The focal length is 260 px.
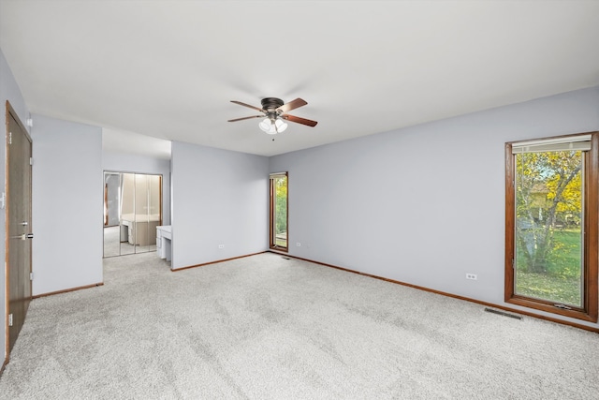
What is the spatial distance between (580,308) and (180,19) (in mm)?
4654

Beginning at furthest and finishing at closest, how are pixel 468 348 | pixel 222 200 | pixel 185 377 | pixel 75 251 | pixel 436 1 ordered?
pixel 222 200 → pixel 75 251 → pixel 468 348 → pixel 185 377 → pixel 436 1

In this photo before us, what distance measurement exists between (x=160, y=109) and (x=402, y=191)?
12.2 ft

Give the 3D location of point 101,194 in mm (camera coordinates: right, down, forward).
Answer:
(-3089, -88, 4039)

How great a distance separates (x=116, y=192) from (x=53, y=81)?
171 inches

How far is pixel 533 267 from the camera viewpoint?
3152 mm

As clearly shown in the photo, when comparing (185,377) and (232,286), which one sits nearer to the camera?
(185,377)

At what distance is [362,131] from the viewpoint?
442cm

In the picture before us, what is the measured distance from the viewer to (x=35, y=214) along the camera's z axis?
3.55m

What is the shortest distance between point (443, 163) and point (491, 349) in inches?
93.8

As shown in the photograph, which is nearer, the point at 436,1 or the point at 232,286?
the point at 436,1

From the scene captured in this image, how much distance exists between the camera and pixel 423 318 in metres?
2.97

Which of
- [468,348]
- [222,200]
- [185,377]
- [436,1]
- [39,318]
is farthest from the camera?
[222,200]

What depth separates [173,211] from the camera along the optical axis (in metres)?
4.94

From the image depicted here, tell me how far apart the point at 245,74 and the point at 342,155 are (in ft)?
9.89

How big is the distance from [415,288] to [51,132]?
228 inches

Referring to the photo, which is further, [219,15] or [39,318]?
[39,318]

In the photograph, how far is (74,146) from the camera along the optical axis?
12.6 ft

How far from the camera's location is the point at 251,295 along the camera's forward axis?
12.1ft

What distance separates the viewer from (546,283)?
121 inches

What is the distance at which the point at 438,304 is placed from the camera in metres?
3.36

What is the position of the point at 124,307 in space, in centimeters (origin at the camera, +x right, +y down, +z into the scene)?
(-220, 135, 325)

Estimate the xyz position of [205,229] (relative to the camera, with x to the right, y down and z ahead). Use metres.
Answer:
(-1.97, 0.63, 5.42)
